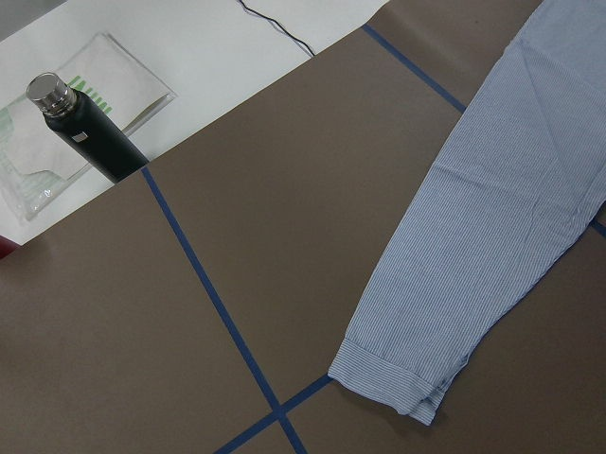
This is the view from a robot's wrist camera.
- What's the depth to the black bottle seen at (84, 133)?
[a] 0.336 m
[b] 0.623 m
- b
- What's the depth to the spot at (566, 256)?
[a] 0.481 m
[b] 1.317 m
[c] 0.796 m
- a
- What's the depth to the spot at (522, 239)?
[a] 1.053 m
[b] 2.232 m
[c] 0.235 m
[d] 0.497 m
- d
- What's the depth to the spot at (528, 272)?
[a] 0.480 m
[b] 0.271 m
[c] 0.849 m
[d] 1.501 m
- a
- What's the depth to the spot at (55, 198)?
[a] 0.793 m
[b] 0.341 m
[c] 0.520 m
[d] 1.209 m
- a
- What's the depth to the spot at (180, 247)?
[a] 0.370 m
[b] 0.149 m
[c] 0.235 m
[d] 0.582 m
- d
